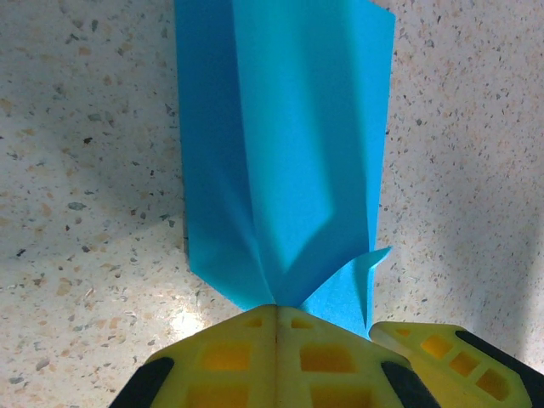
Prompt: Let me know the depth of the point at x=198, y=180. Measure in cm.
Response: ~11.4 centimetres.

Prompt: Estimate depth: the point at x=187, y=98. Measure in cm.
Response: ~10.6 centimetres.

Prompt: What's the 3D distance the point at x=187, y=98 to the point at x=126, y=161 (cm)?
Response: ~2.8 centimetres.

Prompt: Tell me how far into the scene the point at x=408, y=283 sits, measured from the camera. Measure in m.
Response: ~0.192 metres.

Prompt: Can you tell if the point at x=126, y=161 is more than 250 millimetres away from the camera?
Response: No.

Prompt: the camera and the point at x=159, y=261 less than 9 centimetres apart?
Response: No.

